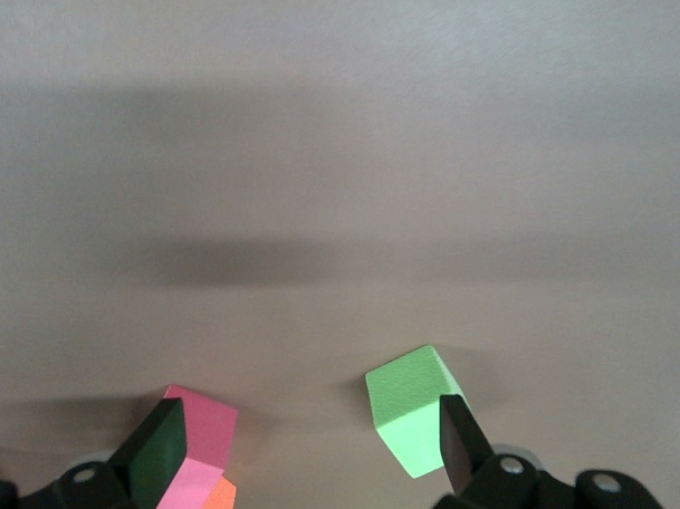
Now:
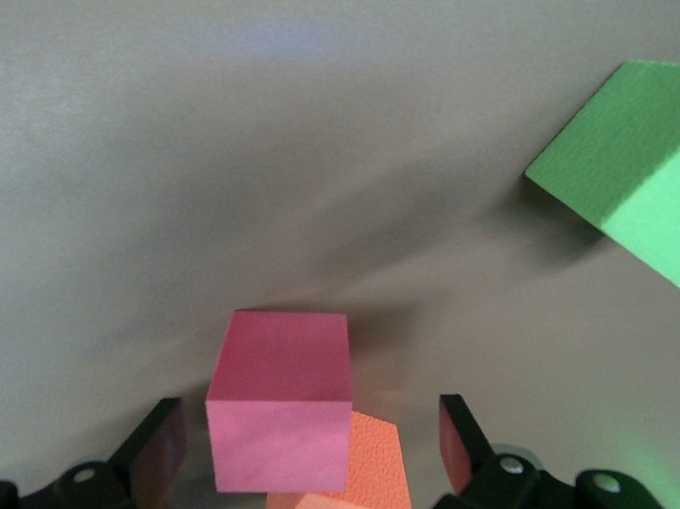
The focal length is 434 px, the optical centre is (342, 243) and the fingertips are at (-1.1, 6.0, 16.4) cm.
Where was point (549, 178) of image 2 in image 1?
[372, 387]
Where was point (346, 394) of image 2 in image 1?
[222, 464]
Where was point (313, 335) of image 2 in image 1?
[214, 417]
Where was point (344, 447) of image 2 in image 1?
[207, 494]
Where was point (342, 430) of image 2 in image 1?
[209, 485]
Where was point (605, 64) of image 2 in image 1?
[419, 341]
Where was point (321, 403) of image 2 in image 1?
[205, 465]
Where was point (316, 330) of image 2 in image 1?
[217, 415]
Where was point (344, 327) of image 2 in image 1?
[234, 418]
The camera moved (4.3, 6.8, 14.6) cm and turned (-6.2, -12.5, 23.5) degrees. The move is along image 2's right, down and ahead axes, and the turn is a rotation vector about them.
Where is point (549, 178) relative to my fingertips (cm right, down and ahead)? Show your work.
Match in image 1: (372, 387)
Lens distortion: small
With the camera's turn undone = (372, 387) rotated by (6.2, 12.5, -23.5) degrees = (513, 300)
Disparity in y = 300 - 178 = 122 px
Pixels from centre = 300 - 243 = 57 px
Depth = (focal length * move down - pixels from centre * move ahead) / disparity = (434 * 6.8 - 57 * 14.6) / 122 = (2951.2 - 832.2) / 122 = 2119 / 122 = 17.4 cm
Right of the camera = (x - centre x) * depth / focal length = (549 - 342) * 17.4 / 434 = 8.3 cm
Down from the camera = (y - centre y) * depth / focal length = (178 - 243) * 17.4 / 434 = -2.6 cm
Offset = (right, down, depth) - fingertips = (8.3, -2.6, 17.4) - (-1.1, 6.0, 16.4) = (9.4, -8.6, 1.0) cm
Between the fingers? no
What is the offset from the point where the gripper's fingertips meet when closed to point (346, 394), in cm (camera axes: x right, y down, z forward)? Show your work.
Match in image 1: (222, 464)
Lens distortion: small
With the camera's turn undone = (222, 464) rotated by (6.2, 12.5, -23.5) degrees = (402, 415)
Disparity in x = 402 - 346 = 56 px
Pixels from centre = 402 - 342 = 60 px
Depth = (focal length * move right - pixels from centre * move ahead) / disparity = (434 * 4.3 - 60 * 14.6) / 56 = (1866.2 - 876) / 56 = 990.2 / 56 = 17.7 cm
Right of the camera = (x - centre x) * depth / focal length = (346 - 342) * 17.7 / 434 = 0.2 cm
Down from the camera = (y - centre y) * depth / focal length = (394 - 243) * 17.7 / 434 = 6.2 cm
Offset = (right, down, depth) - fingertips = (0.2, 6.2, 17.7) - (-1.1, 6.0, 16.4) = (1.3, 0.2, 1.3) cm
Between the fingers? maybe
